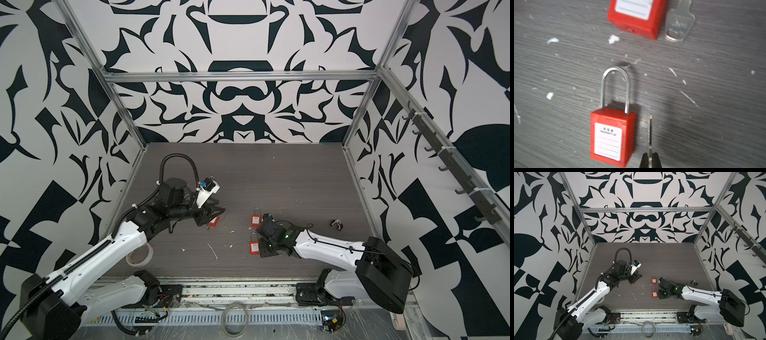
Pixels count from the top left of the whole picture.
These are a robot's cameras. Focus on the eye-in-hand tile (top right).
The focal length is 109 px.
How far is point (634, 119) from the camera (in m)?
0.110
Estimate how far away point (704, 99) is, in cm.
9.6
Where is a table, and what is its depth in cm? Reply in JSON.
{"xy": [754, 149], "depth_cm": 9.3}
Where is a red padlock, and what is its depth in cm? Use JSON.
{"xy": [612, 137], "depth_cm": 9.9}
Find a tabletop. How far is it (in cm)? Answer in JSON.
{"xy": [737, 132], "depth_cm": 9.4}
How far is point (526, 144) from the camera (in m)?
0.158
